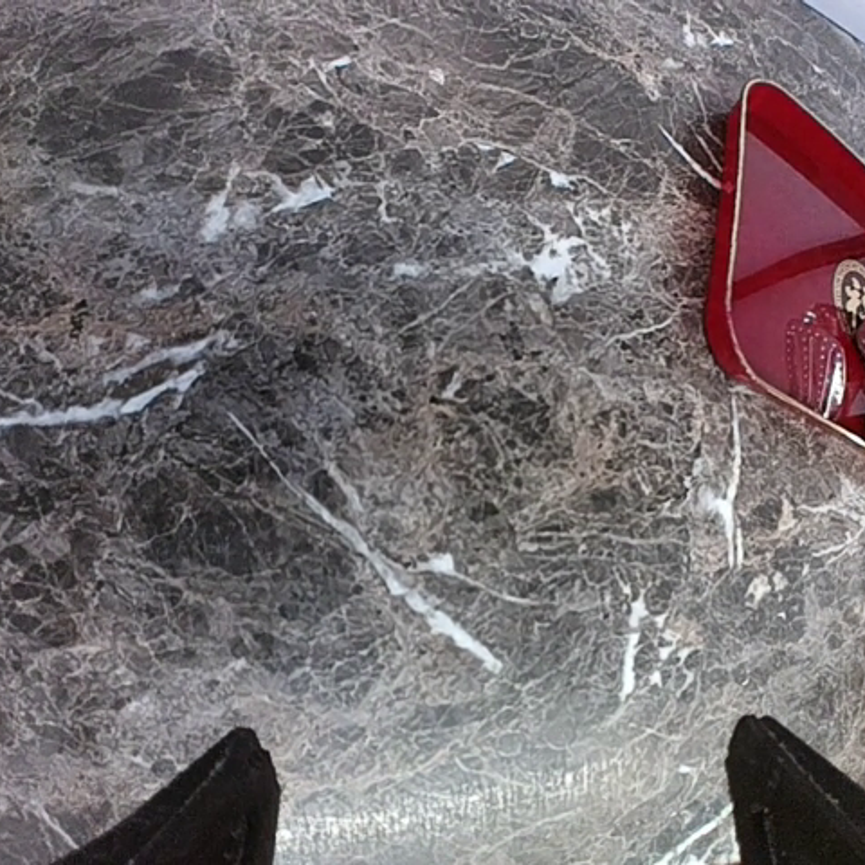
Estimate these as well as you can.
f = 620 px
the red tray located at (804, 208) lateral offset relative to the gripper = 16.0 cm to the right.
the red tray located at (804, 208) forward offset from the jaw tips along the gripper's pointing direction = 24.2 cm.
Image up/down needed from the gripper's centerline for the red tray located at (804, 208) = Up.
